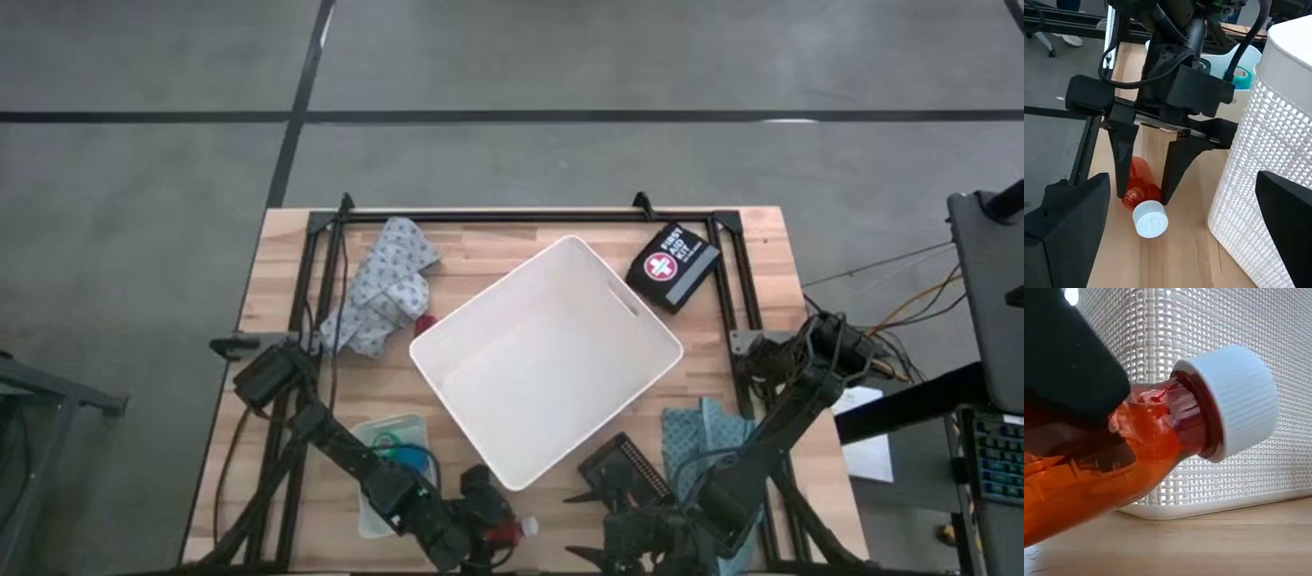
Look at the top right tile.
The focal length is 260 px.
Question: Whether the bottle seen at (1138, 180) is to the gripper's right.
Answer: No.

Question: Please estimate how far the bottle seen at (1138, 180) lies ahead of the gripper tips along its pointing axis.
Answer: 0.150 m.

